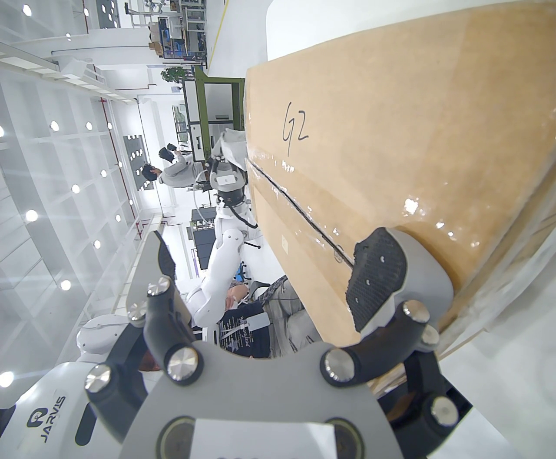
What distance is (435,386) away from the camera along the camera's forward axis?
0.06 meters

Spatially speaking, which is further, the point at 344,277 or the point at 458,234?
the point at 344,277

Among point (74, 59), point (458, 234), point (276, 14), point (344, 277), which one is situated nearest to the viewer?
point (458, 234)

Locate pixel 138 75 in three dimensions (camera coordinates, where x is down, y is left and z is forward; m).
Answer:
(-4.044, 3.741, 5.343)

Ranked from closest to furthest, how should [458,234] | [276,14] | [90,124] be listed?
[458,234], [276,14], [90,124]

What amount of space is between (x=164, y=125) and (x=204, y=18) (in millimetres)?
2924

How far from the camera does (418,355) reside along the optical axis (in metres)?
0.07

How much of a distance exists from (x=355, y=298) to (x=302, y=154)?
0.406 feet

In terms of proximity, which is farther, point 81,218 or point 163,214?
point 163,214

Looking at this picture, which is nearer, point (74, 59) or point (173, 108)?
point (74, 59)

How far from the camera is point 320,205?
6.27 inches

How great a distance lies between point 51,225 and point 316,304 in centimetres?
577.1

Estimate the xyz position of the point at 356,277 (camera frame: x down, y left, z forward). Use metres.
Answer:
(0.024, -0.035, 0.089)

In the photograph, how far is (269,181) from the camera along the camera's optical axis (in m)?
0.26

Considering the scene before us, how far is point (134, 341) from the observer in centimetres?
7.4

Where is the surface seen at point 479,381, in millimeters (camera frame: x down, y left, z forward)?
(181, -235, 210)

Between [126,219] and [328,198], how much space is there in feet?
25.64

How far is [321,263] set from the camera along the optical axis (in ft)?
0.57

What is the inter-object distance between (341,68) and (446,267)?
115 millimetres

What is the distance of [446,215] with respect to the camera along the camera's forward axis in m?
0.07

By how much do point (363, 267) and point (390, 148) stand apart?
2.19 inches

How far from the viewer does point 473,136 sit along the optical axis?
61mm

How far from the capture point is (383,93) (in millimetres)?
90
